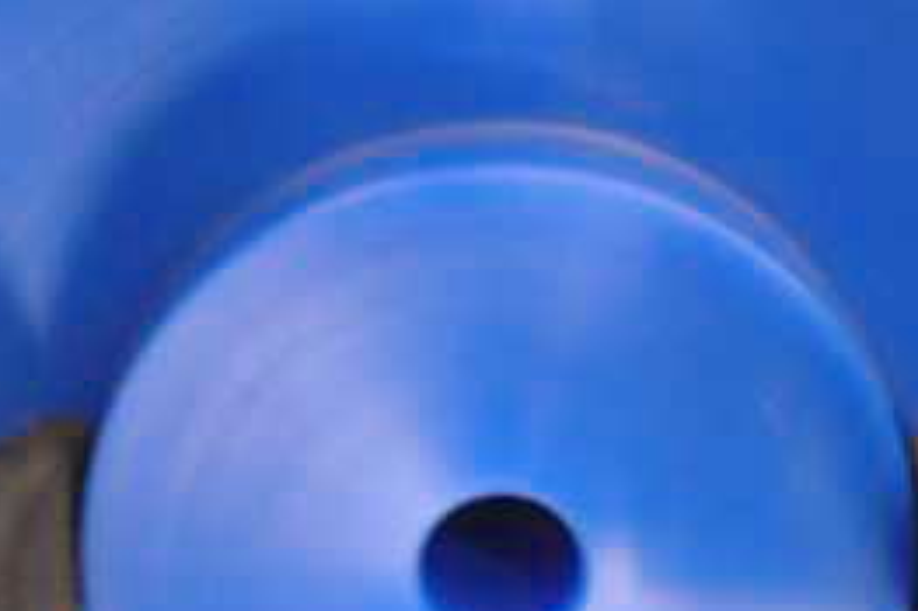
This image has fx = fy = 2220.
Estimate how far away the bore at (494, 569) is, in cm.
17.6
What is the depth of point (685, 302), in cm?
16.0
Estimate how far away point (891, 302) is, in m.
0.17
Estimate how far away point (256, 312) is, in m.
0.16
